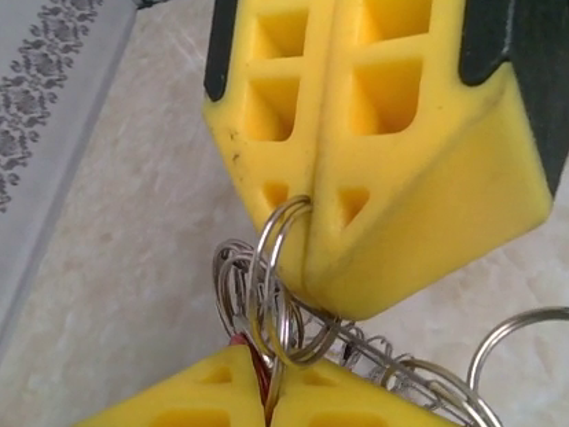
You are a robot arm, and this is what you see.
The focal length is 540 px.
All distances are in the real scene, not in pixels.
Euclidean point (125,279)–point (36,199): 20 cm
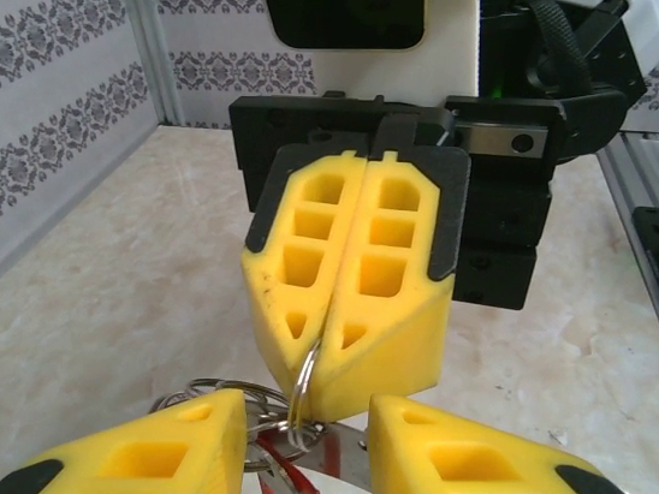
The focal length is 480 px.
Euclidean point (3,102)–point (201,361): 42 cm
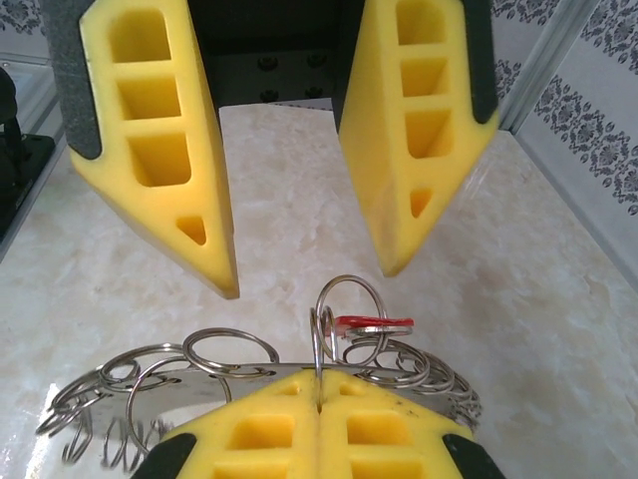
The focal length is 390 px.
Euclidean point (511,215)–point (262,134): 38 cm
